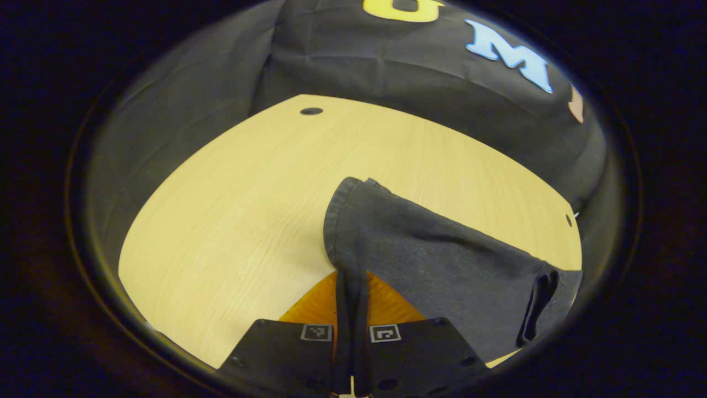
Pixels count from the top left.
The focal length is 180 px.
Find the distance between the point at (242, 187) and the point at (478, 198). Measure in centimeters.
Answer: about 37.9 centimeters
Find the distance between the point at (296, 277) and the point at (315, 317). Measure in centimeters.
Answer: about 7.7 centimeters
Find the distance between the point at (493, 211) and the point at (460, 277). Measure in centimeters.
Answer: about 17.1 centimeters
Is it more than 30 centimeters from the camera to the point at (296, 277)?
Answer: no
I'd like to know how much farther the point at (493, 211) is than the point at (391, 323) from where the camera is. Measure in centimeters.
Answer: about 16.8 centimeters
